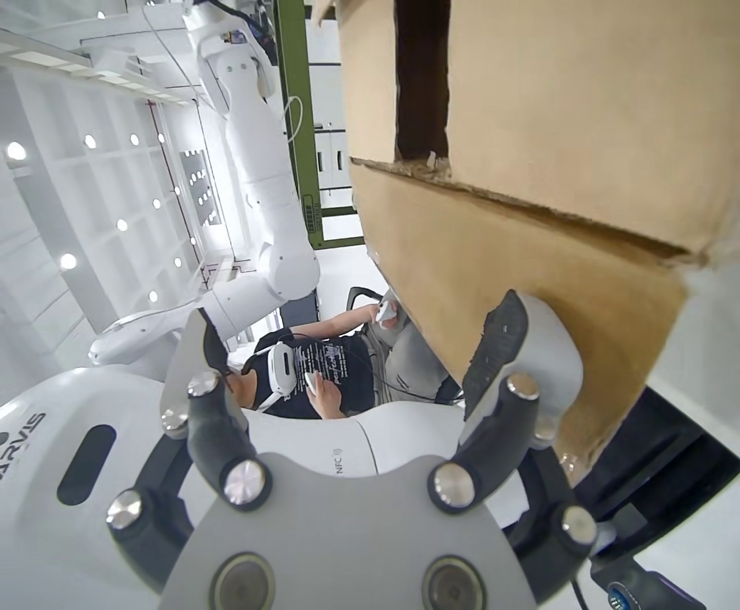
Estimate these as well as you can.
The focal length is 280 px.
Point 522,190 sits 0.09m from the camera.
The z-distance from the camera to point 330,404 is 0.78m.
A string stretched from point 213,226 to point 130,188 would measure 1.82m.
Looking at point 111,136 and point 213,226, what sits nearer the lens is point 111,136.
